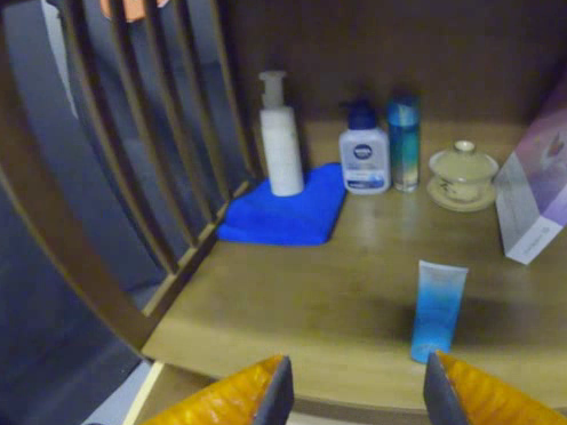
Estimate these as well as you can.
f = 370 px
The depth offset of the white pump bottle at column 280, row 138 relative to the blue tube at column 438, row 310 is 0.190 m.
From where the picture was taken, point column 249, row 26 is about 0.412 m away.
The actual distance between the white pump bottle at column 280, row 138 and the blue tube at column 438, row 310 is close to 0.302 m.
